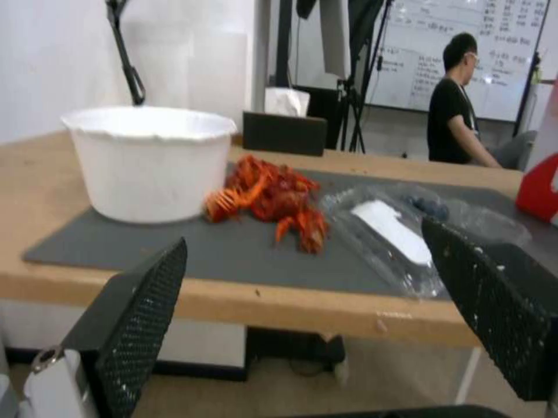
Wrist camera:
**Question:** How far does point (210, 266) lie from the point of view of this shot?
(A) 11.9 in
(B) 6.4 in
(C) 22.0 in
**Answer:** A

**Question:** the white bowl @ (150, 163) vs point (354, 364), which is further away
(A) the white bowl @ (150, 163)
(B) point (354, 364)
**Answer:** B

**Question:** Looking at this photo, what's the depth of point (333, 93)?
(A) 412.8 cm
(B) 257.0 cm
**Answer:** B

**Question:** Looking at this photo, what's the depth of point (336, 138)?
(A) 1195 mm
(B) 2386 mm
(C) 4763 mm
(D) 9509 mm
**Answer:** B

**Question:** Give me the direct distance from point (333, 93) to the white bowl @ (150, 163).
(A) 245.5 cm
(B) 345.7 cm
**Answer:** A

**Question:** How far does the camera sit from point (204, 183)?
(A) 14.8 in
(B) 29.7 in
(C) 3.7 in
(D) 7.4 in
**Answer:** A

